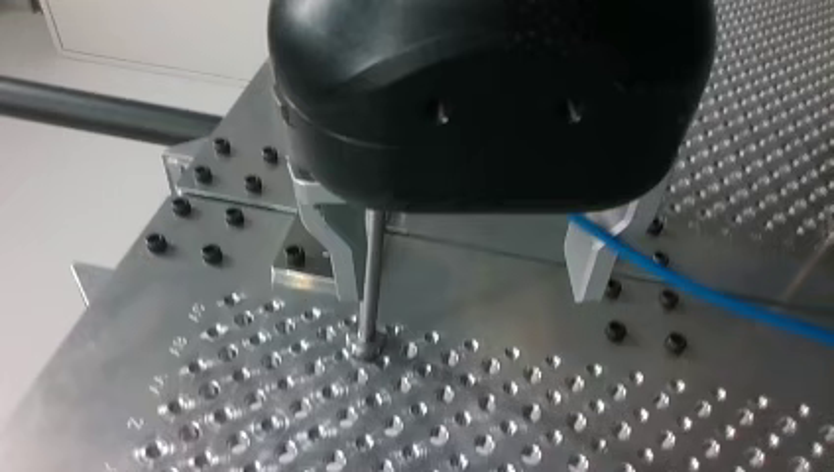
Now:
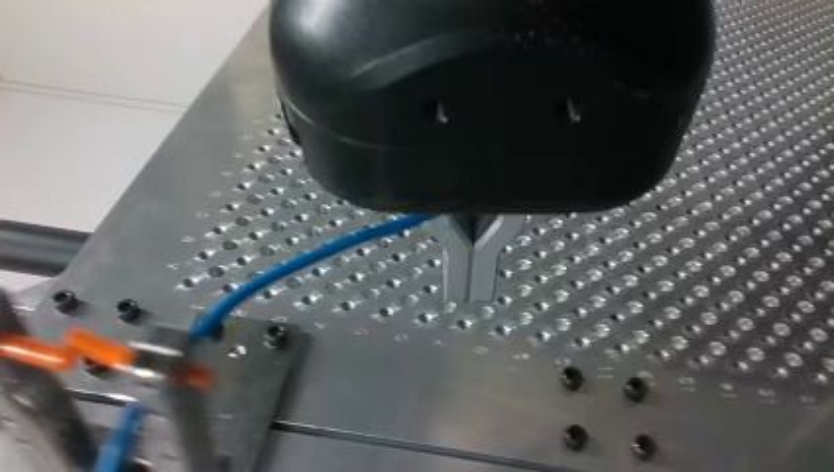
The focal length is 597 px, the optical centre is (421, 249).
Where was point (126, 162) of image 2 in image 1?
hidden
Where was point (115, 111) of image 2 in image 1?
[166, 82]
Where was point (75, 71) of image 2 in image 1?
[132, 43]
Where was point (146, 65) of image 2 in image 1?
[198, 39]
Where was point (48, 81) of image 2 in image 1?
[105, 52]
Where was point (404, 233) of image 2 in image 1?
hidden
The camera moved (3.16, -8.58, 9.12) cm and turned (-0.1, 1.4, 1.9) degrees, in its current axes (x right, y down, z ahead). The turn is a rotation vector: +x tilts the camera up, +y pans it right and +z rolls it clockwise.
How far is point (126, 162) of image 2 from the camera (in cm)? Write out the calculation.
Match in image 1: hidden, so can't triangulate
Depth: about 144.6 cm
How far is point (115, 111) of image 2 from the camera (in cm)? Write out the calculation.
Match in image 1: (166, 82)
Lens distortion: small
Corrected for the turn = (166, 82) rotated by (0.1, -1.4, -1.9) degrees = (143, 88)
Shift in x = 143 - 115 = 28 px
Pixels from centre = 143 - 421 = -278 px
Depth = (focal length * move right - pixels from centre * move ahead) / shift = (597 * 3.16 - (-278) * 9.12) / 28 = (1886.52 - (-2535.36)) / 28 = 4421.88 / 28 = 157.9 cm
